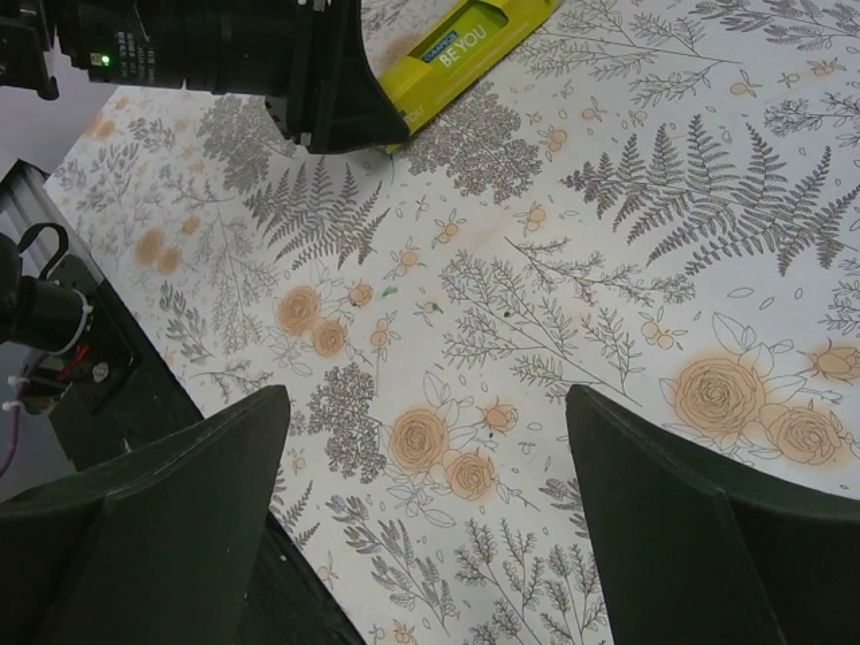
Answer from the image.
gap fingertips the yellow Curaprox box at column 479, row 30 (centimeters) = 33.9
